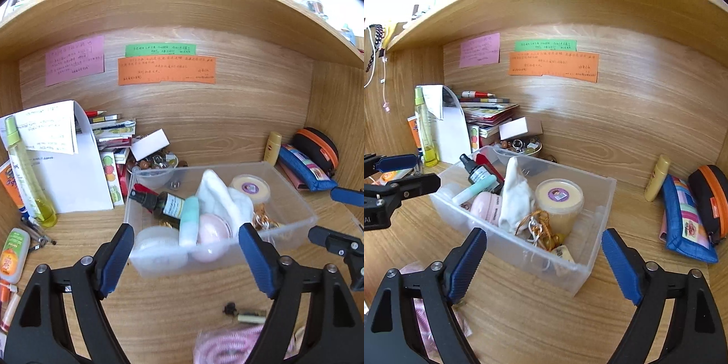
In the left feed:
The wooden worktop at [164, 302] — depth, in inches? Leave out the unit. 6.9
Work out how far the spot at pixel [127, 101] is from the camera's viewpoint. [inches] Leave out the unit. 12.9
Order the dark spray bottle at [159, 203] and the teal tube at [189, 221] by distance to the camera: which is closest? teal tube
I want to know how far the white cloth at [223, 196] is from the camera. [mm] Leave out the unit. 215
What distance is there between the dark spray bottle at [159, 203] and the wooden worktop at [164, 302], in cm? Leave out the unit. 13.3
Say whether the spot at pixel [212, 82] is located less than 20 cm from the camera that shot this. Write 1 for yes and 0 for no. 0
